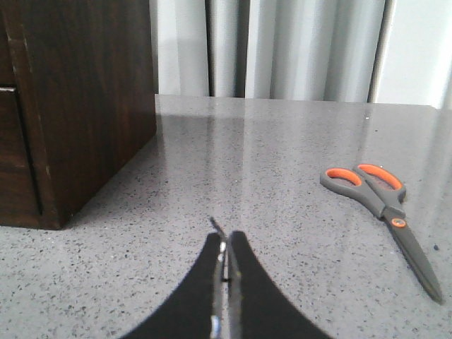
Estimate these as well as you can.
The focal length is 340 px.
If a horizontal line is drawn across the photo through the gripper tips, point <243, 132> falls above it.
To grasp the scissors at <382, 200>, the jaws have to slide right.
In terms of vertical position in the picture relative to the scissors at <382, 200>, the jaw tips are further down.
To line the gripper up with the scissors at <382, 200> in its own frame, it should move 0.144 meters to the right and 0.076 meters down.
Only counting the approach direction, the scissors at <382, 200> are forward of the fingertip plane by 0.188 meters.
